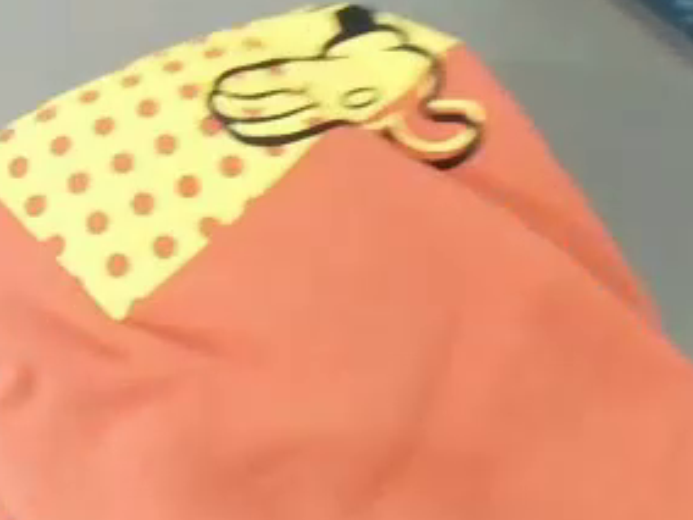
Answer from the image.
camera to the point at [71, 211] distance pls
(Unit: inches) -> 8.4
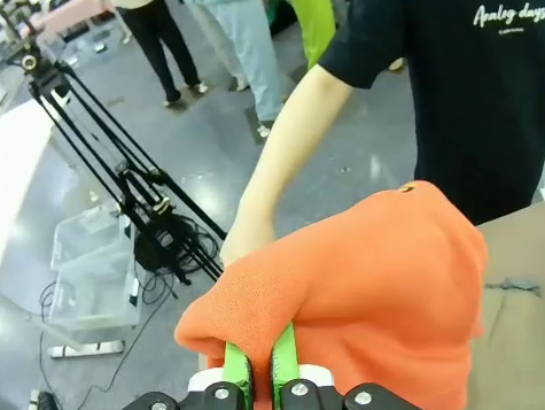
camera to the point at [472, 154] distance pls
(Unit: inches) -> 28.6
